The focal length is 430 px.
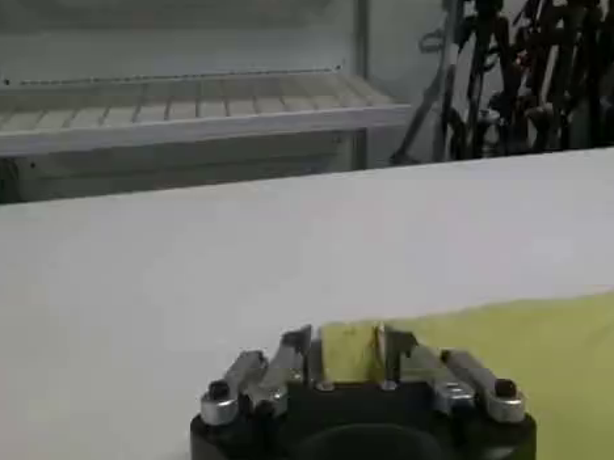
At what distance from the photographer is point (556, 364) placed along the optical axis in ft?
0.691

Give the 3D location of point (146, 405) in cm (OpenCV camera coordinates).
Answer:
(-7.2, 7.9, 19.5)

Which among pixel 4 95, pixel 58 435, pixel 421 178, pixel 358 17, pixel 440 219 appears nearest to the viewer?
pixel 58 435

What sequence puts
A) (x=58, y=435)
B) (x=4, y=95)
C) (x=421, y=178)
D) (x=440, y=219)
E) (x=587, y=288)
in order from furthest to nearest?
(x=4, y=95)
(x=421, y=178)
(x=440, y=219)
(x=587, y=288)
(x=58, y=435)

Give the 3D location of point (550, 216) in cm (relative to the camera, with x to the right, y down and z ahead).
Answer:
(19.7, -1.1, 34.2)

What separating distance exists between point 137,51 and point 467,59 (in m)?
0.806

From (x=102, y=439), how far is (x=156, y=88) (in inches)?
38.60

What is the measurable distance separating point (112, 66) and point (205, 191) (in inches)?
33.91

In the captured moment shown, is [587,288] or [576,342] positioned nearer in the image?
[576,342]

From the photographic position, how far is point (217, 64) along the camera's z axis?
44.36 inches

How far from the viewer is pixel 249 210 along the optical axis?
1.171 feet

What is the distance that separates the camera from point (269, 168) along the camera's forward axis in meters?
1.241

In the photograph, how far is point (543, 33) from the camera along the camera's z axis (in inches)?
38.75

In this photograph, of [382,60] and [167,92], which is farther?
[382,60]

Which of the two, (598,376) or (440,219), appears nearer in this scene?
(598,376)

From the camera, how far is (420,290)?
26.3 cm

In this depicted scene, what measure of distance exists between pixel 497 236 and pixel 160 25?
101.7 centimetres

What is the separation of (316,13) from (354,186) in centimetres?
89.6

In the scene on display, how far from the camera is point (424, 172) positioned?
425 millimetres

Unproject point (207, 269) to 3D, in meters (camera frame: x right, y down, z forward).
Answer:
(-0.065, 0.026, 0.286)

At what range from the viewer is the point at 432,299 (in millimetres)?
255

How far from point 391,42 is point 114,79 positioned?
718 millimetres

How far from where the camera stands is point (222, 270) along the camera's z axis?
28.4 centimetres
